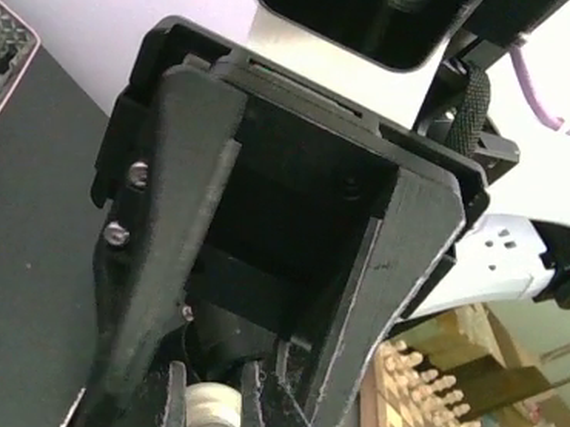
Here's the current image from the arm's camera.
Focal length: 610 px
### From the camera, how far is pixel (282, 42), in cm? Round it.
18 centimetres

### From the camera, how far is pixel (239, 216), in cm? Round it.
17 centimetres

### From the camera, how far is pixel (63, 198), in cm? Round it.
54 centimetres

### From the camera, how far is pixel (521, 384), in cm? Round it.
283 centimetres

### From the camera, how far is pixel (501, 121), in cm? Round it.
32 centimetres

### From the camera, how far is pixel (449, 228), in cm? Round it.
14 centimetres

